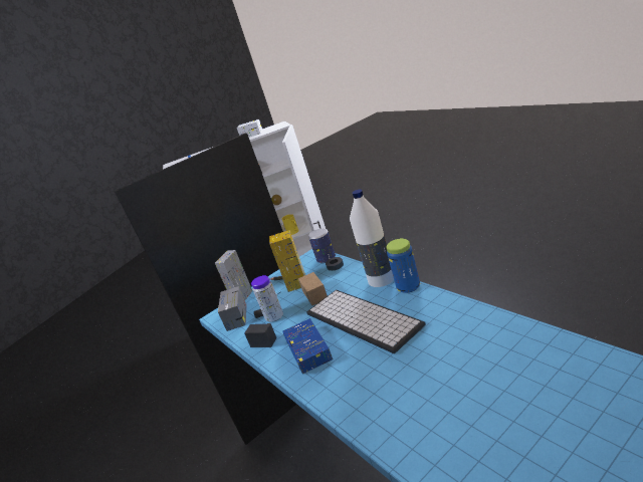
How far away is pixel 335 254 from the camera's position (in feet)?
5.71

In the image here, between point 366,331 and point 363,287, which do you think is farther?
point 363,287

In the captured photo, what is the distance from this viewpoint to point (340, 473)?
189.0cm

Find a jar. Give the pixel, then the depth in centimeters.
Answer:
(267,298), 143.7 centimeters

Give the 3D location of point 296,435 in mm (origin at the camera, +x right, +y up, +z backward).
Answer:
(-111, -877, -2128)

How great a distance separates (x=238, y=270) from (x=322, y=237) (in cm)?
31.4

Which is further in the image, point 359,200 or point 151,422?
point 151,422

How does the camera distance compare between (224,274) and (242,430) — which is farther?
(242,430)

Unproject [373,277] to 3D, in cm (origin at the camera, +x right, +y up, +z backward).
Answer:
(16.1, -11.4, -146.9)

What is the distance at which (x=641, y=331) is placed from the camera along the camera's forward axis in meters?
2.08

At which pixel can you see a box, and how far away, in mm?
[312, 288], 1478 mm

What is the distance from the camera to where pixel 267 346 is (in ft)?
4.48

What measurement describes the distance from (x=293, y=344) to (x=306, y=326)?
7.7 cm

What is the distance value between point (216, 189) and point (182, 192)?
0.450ft

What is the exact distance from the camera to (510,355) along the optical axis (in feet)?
3.51

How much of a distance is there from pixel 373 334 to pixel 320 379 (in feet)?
0.60

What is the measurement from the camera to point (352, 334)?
1.30 metres

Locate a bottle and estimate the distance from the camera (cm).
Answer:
(370,241), 140.8 cm

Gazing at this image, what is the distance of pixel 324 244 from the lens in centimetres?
169.0

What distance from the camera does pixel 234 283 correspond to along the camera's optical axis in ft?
5.26
